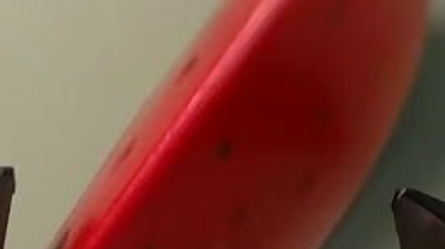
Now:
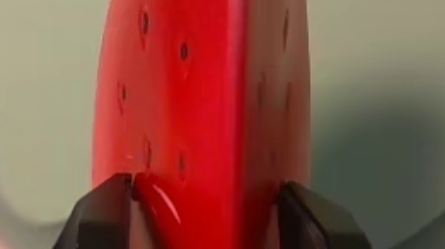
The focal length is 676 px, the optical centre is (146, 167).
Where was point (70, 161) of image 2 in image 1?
out of view
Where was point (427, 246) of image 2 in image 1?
out of view
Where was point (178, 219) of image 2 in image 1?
out of view
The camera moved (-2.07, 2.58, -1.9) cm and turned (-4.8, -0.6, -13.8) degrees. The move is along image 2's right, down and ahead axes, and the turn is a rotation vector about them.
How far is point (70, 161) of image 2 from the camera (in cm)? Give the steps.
Same point in image 1: out of view, so can't triangulate
Depth by eye ≈ 21.3 cm
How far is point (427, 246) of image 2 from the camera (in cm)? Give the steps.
Same point in image 1: out of view, so can't triangulate
Depth by eye ≈ 17.1 cm
